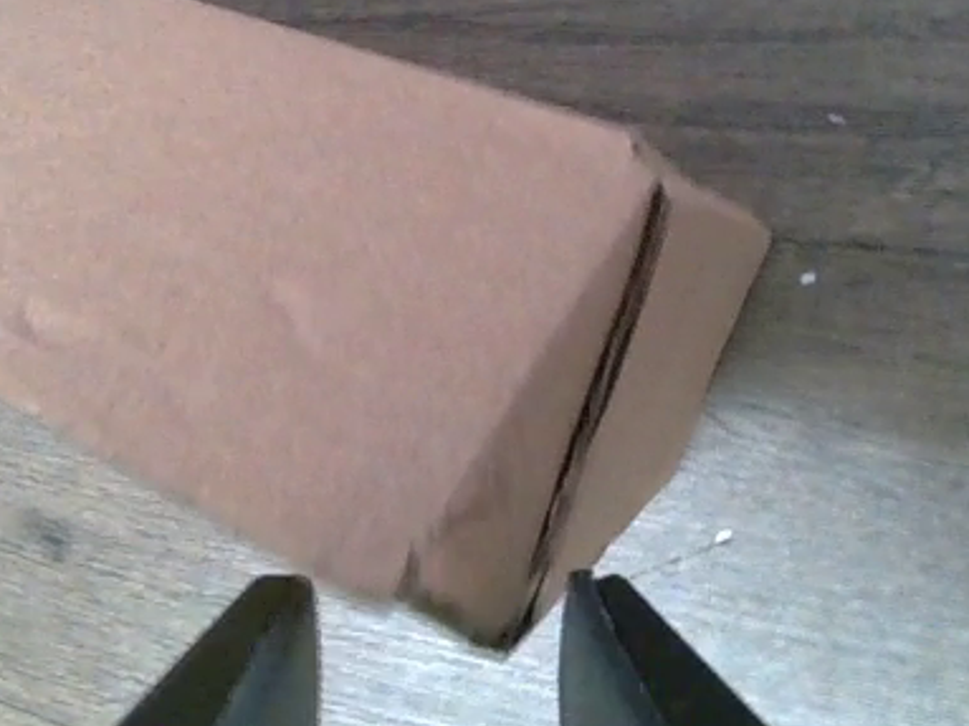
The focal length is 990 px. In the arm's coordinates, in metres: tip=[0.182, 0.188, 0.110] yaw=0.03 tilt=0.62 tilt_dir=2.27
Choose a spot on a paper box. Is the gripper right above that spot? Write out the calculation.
Paper box: at (395, 314)
Going straight down, the gripper lands at: (450, 626)
Error right in the image ~ -0.005 m
Error up in the image ~ 0.031 m
Image right, in the arm's axes = (cos(yaw), sin(yaw)) = (cos(0.03), sin(0.03)) = (1.000, 0.030)
Image up, in the arm's axes = (-sin(yaw), cos(yaw)) = (-0.030, 1.000)
Move = error right * image right + error up * image up = -0.005 * (1.000, 0.030) + 0.031 * (-0.030, 1.000) = (-0.006, 0.031) m
Target = tip + move = (0.182, 0.188) + (-0.006, 0.031) = (0.176, 0.219) m
Length of the move = sqrt((-0.006)**2 + 0.031**2) = 0.032 m
Lined up (within 0.02 m)? 0.032 >= 0.02, so no
